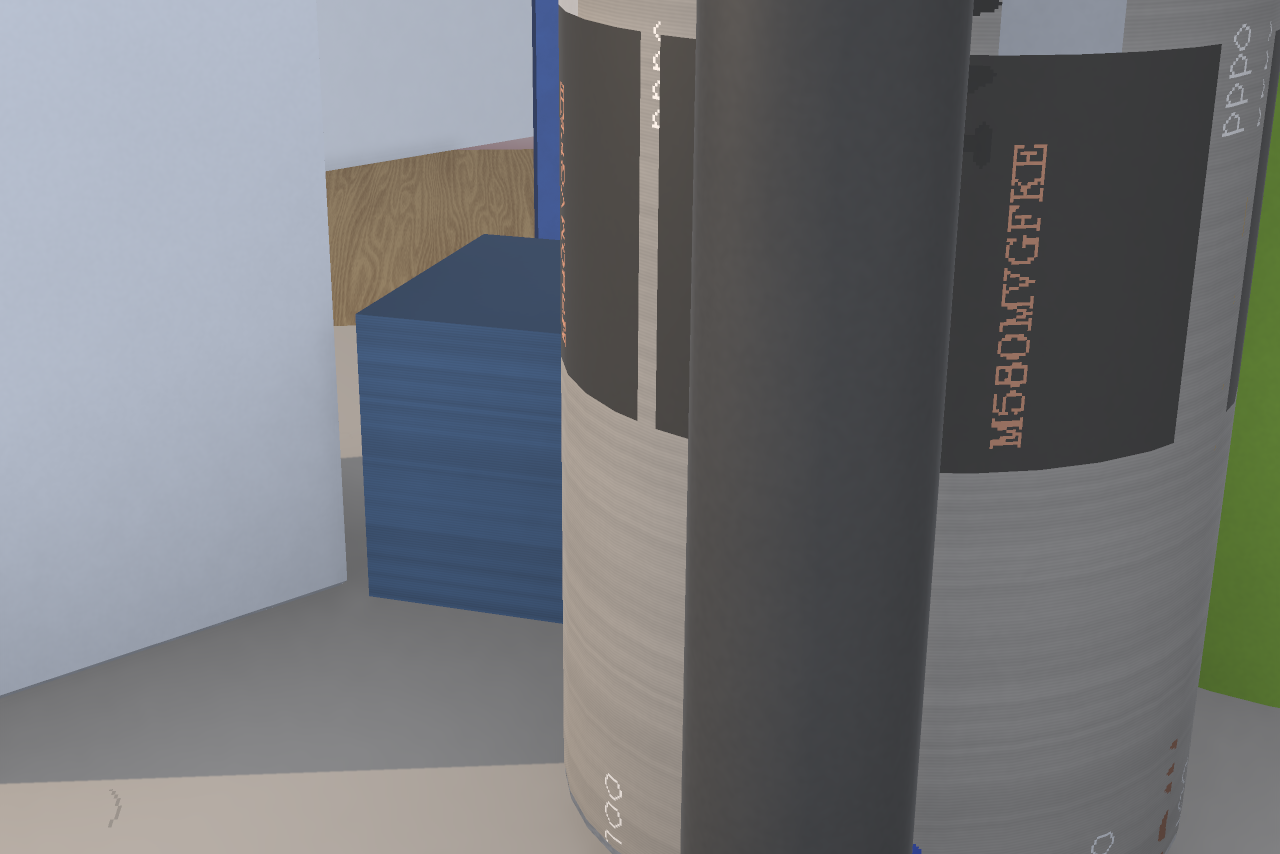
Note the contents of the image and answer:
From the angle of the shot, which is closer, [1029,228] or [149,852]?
[1029,228]

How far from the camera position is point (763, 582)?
4.62 inches

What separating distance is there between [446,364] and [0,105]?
0.062m

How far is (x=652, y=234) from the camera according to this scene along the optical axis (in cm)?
14.9

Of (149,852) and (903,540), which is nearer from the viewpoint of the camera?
(903,540)

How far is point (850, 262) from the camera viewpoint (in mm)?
109

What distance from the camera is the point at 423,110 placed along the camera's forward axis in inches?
174.01

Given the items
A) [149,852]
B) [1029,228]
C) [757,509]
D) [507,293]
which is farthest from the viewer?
[507,293]

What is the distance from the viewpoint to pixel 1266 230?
0.196m

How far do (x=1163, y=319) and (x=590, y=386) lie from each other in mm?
51

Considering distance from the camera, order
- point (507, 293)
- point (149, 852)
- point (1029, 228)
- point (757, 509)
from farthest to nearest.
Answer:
point (507, 293)
point (149, 852)
point (1029, 228)
point (757, 509)

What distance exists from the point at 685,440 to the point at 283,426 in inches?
3.59

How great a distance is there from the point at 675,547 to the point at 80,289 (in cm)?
8.7

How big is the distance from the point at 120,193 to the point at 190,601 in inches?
2.13

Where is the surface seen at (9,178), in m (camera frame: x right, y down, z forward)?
(-0.070, -0.028, 0.195)

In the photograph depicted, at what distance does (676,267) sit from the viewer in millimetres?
148

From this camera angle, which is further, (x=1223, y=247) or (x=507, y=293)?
(x=507, y=293)

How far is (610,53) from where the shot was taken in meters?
0.148

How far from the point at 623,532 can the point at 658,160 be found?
0.116ft

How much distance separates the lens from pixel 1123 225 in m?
0.140

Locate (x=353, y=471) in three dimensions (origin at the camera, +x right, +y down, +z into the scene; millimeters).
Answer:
(-46, 7, 282)

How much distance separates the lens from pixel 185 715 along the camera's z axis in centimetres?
20.8

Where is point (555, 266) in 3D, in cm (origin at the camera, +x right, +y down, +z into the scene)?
(-1.2, -2.3, 24.8)
